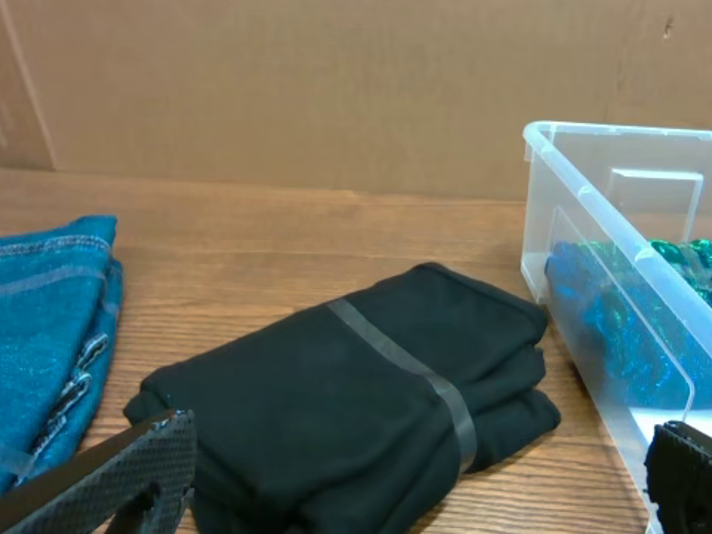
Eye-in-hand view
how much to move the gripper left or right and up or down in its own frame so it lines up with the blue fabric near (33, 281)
left by 26.8 cm / down by 7.9 cm
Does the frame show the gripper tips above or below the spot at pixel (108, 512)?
above
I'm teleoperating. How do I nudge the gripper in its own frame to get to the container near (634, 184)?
right by 19.6 cm / down by 5.6 cm / forward by 37.0 cm
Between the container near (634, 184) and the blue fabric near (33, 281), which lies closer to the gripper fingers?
blue fabric
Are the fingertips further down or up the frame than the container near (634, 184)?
down
